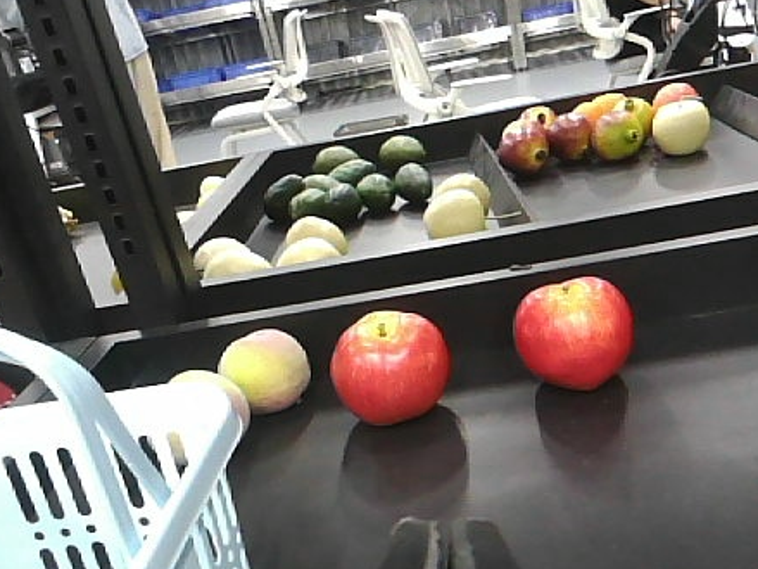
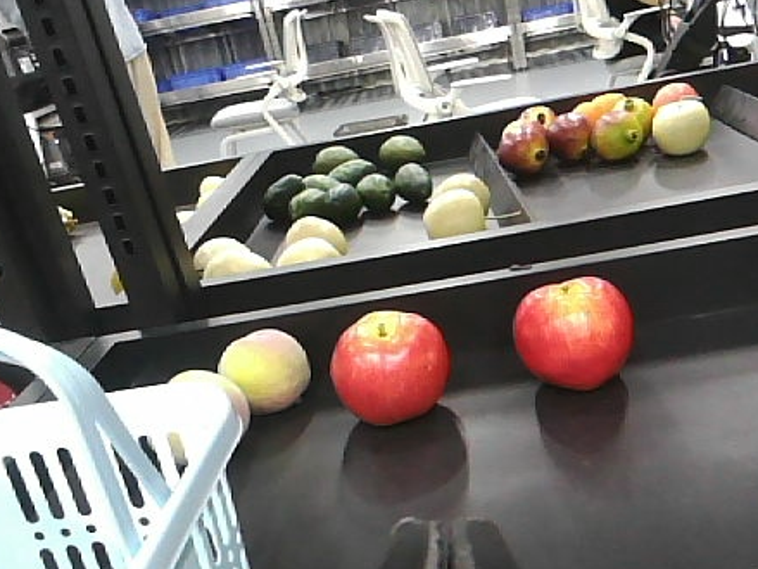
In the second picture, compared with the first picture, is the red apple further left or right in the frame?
Left
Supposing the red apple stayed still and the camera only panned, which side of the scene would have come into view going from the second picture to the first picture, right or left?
Left
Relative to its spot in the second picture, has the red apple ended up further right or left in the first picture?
Right
